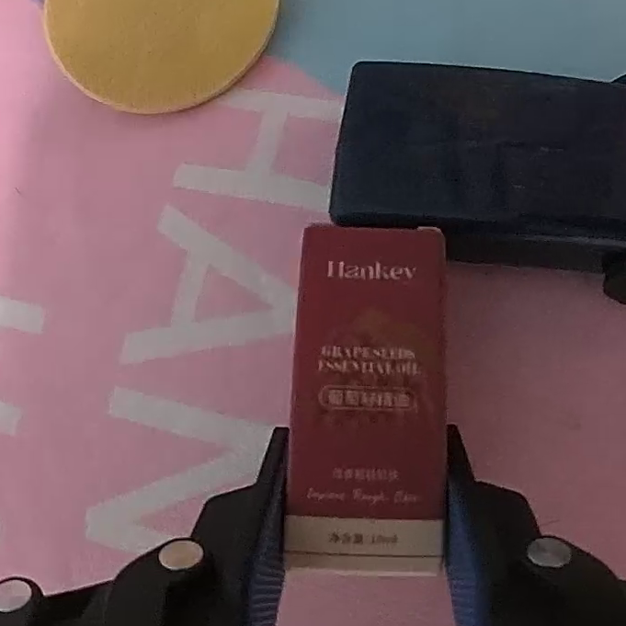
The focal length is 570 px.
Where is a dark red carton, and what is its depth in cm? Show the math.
Location: (365, 454)
Edge pixels: (362, 571), (377, 228)
Span in the image = √((377 - 362)² + (571 - 228)²) = 343 px
Real span ≈ 6.6 cm
Depth = focal length × real span / span in the image = 570 × 6.6 / 343 = 11.0 cm
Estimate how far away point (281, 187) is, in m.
0.148
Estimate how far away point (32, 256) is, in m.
0.144
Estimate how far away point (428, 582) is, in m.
0.121
